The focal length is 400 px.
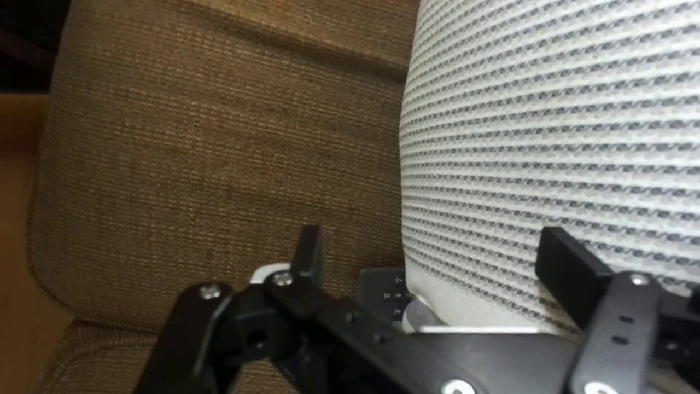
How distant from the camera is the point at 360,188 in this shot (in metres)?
0.325

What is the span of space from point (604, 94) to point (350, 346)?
0.433ft

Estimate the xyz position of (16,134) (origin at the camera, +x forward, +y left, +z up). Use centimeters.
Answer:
(68.5, 57.3, 10.9)

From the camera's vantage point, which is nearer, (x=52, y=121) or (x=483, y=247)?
(x=483, y=247)

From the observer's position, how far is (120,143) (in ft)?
0.950

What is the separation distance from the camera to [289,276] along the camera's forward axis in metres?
0.117

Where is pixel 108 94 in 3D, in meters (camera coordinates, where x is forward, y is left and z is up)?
(0.287, 0.174, 0.074)

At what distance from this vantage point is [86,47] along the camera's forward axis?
287 mm

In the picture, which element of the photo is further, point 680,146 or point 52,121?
point 52,121

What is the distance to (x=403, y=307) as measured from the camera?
32.9 centimetres

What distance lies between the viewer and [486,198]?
0.200 meters

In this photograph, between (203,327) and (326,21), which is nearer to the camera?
(203,327)

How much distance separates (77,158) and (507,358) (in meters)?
0.317

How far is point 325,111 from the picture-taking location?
313mm

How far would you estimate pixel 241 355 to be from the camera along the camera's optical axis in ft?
0.374

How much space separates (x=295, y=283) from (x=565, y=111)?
4.95 inches

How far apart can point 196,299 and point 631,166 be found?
145 mm
